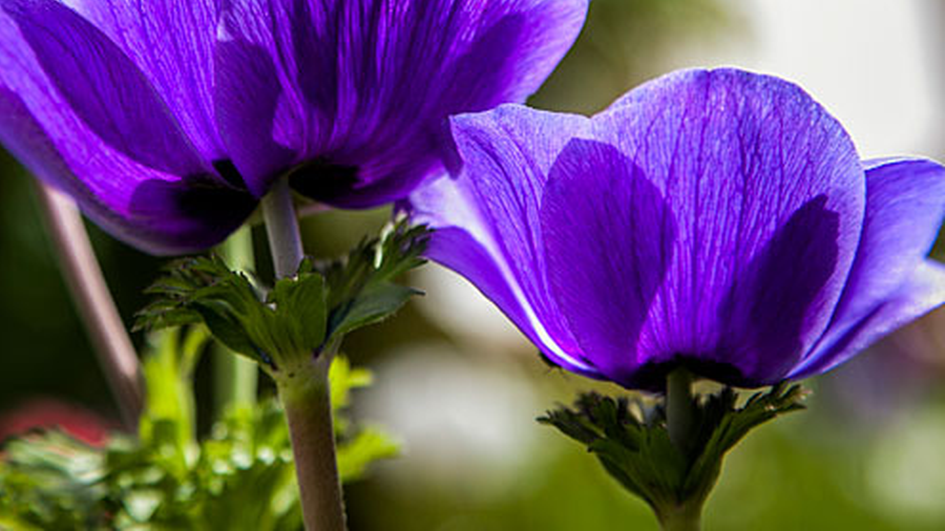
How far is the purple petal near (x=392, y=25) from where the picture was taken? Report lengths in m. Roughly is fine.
0.20

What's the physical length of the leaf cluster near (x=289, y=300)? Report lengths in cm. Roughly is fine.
3

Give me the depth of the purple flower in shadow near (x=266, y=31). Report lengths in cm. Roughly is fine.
20

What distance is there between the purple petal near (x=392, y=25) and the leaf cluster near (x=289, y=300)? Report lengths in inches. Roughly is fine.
1

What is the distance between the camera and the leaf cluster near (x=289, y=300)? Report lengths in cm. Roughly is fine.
20

